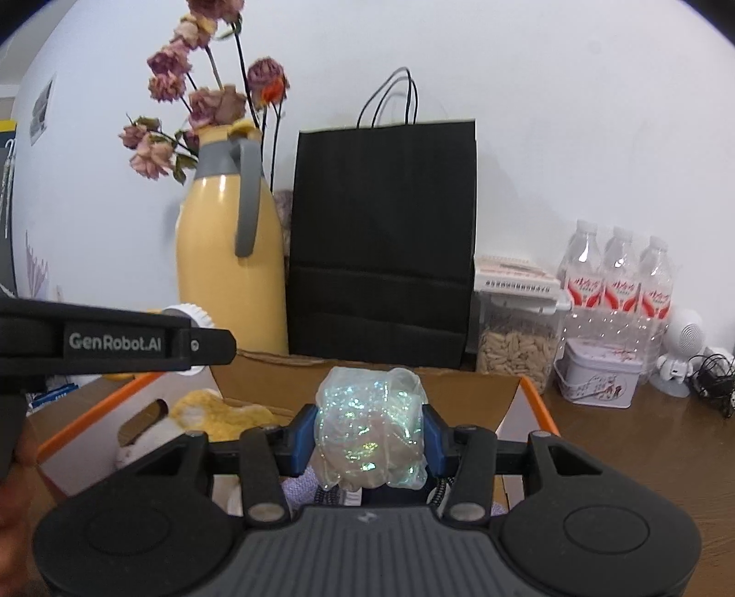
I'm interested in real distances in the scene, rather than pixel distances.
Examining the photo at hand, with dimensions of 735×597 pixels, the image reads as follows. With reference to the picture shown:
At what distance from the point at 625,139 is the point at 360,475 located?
57.0cm

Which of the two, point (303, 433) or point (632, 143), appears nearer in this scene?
point (303, 433)

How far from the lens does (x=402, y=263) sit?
419 millimetres

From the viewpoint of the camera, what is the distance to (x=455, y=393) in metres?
0.29

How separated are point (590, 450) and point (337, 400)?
29.2 centimetres

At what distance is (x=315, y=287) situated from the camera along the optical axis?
47.1 cm

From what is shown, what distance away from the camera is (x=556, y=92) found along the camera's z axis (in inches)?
14.25

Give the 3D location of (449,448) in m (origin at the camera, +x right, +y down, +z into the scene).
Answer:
(0.024, 0.034, 0.093)

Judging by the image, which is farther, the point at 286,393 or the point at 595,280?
the point at 595,280

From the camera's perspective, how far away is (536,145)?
40.5cm

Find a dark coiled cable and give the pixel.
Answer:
[329,494]

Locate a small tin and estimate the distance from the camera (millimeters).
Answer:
[597, 378], 344 millimeters

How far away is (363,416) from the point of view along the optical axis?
0.13 meters

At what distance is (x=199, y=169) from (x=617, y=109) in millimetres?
601

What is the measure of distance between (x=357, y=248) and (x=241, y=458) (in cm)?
38.8

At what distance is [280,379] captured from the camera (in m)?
0.33

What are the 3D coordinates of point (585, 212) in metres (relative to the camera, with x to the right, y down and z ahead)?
(0.323, -0.176, 0.409)

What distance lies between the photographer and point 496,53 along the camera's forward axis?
37.0cm

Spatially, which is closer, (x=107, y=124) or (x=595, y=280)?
(x=595, y=280)
